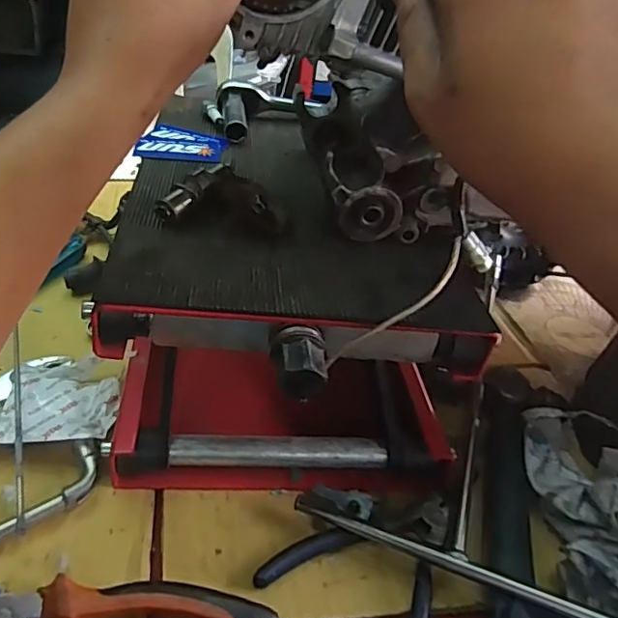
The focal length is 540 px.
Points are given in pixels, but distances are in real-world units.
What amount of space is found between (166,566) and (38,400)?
0.147m

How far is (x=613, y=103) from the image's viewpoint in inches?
6.36

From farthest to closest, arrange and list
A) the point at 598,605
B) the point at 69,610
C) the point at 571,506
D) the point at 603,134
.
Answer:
the point at 571,506, the point at 598,605, the point at 69,610, the point at 603,134

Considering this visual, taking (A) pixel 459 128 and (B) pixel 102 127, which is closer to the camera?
(A) pixel 459 128

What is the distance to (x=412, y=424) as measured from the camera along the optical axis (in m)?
0.420

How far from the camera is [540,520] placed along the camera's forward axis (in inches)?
16.29

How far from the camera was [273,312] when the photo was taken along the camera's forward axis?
1.002 feet

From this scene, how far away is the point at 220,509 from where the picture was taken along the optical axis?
38.5cm

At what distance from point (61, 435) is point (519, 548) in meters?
0.303

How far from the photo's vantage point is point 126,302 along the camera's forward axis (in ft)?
0.945

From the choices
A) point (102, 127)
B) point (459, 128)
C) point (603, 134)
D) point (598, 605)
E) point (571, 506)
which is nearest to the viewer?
point (603, 134)

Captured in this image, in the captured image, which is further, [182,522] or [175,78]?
[182,522]

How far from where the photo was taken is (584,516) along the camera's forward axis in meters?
0.389

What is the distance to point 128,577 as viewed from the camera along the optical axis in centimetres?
34.6

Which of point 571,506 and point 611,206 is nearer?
point 611,206

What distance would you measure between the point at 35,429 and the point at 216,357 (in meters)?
0.157

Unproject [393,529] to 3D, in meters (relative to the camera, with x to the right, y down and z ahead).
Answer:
(0.050, 0.137, 0.394)

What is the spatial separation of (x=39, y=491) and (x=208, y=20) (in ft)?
1.068

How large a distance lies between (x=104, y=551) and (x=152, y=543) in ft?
0.095

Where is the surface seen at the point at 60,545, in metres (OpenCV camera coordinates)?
(-0.156, 0.142, 0.350)

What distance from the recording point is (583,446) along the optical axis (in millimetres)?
465

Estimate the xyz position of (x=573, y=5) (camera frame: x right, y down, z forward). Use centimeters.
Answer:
(7.9, -9.3, 16.1)

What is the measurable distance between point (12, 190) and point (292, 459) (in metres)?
0.265
